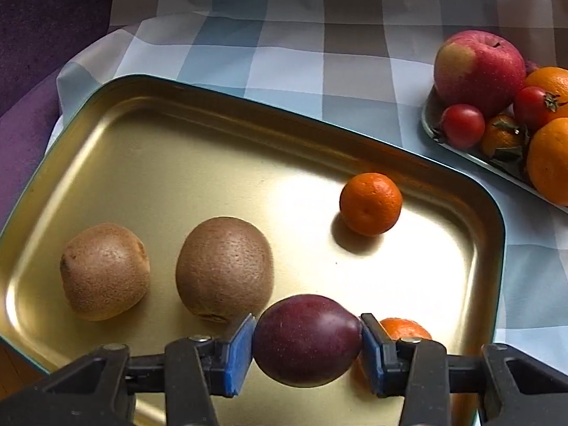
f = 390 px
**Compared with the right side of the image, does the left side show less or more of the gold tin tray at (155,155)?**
more

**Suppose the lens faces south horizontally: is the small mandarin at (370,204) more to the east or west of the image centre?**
west

